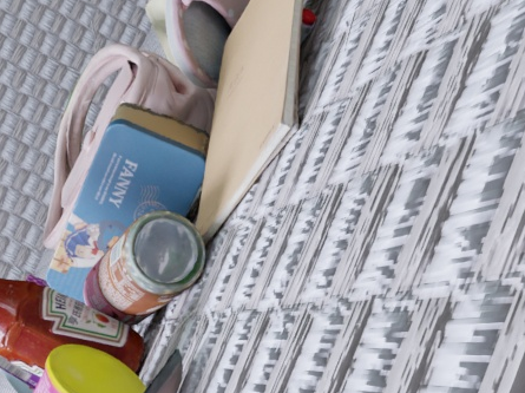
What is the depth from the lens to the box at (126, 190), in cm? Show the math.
Edges: (164, 115), (79, 300)
Physical size across the view ≈ 16.4 cm
Size in pixels = sqrt((164 - 79)^2 + (300 - 115)^2) = 204 px
Focal length ≈ 1080 px
Distance from the camera = focal length * physical size / size in pixels = 1080 * 16.4 / 204 = 86.8 cm
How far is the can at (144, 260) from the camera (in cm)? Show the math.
Edges: (97, 311), (191, 221)
Physical size across the view ≈ 9.3 cm
Size in pixels = sqrt((191 - 97)^2 + (311 - 221)^2) = 130 px
Distance from the camera = focal length * physical size / size in pixels = 1080 * 9.3 / 130 = 77.3 cm
